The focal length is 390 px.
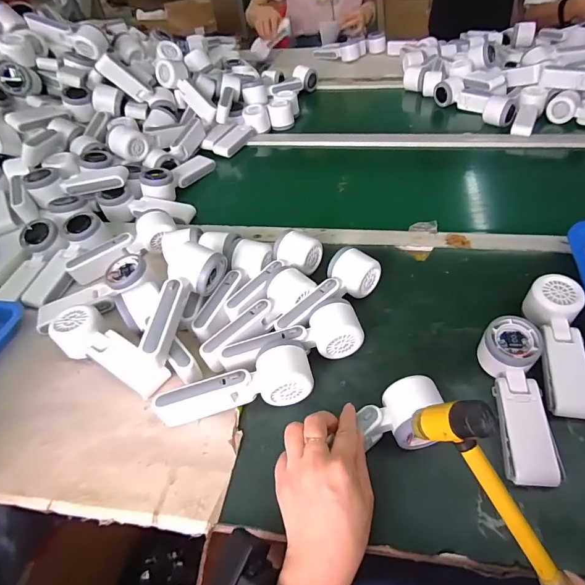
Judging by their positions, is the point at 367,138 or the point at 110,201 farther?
the point at 367,138

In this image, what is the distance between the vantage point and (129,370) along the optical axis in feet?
1.595

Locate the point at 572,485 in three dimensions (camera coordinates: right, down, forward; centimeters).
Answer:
(26.5, 18.3, 34.9)

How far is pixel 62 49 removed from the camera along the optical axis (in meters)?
0.953

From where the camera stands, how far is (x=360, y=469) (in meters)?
0.329

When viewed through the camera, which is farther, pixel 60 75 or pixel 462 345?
pixel 60 75

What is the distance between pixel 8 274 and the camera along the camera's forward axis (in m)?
0.663

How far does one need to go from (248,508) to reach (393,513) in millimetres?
148

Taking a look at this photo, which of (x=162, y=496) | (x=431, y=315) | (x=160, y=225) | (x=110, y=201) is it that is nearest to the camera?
(x=162, y=496)

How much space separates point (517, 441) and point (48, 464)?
489mm

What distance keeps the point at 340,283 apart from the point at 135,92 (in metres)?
0.686

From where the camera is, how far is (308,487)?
0.312 meters

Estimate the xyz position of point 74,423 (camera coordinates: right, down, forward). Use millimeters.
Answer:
(-249, 152, 484)

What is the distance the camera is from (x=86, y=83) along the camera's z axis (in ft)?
2.842

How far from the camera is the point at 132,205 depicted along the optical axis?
746mm

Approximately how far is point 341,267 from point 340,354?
124 millimetres

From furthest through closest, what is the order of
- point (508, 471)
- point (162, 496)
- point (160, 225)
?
point (160, 225)
point (162, 496)
point (508, 471)

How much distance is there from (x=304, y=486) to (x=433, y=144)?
0.801m

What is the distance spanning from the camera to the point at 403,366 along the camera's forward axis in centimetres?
46.5

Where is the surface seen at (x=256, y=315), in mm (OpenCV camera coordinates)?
(-43, 29, 495)

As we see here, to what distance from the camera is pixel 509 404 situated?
38.4 centimetres

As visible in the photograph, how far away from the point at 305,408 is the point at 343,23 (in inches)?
58.51

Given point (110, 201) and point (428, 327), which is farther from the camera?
point (110, 201)
